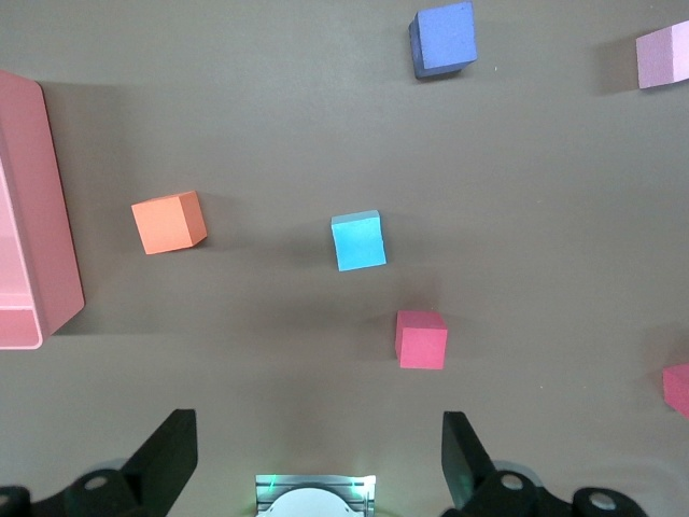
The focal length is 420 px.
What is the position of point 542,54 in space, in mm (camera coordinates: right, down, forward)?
(237, -255, 504)

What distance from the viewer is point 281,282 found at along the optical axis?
586 mm

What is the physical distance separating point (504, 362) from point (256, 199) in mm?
431

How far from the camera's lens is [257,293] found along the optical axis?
0.591m

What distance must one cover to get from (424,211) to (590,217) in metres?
0.226

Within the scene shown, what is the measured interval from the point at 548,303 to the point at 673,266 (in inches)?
7.03

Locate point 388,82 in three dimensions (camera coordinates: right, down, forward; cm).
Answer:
(5.0, -22.3, 51.3)

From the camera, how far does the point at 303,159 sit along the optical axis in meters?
0.539

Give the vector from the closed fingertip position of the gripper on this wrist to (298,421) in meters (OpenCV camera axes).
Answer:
(-0.067, 0.186, 0.488)

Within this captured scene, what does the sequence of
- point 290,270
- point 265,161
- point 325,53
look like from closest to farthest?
1. point 325,53
2. point 265,161
3. point 290,270

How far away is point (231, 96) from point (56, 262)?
307 mm

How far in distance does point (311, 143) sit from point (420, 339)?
289mm

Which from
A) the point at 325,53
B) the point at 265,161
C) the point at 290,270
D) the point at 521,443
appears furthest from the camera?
the point at 521,443

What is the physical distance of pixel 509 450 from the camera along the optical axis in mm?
671

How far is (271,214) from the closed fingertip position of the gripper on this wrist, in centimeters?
42.5

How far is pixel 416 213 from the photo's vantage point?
0.560 metres

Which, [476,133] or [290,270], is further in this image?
[290,270]

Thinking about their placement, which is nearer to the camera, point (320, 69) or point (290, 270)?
point (320, 69)

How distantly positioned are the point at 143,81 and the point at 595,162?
0.584 m

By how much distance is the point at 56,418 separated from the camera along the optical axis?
648 mm

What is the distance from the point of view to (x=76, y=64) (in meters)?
0.505

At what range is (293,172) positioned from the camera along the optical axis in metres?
0.543

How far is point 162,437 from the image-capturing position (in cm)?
12.7

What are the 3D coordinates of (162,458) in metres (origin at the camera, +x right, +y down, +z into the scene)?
(-0.055, 0.057, 0.121)

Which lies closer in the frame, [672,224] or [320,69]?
[320,69]

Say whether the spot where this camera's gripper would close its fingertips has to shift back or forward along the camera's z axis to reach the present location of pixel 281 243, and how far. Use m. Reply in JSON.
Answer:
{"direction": "forward", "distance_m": 0.406}

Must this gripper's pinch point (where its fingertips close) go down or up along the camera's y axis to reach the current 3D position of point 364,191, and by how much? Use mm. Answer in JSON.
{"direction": "up", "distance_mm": 157}
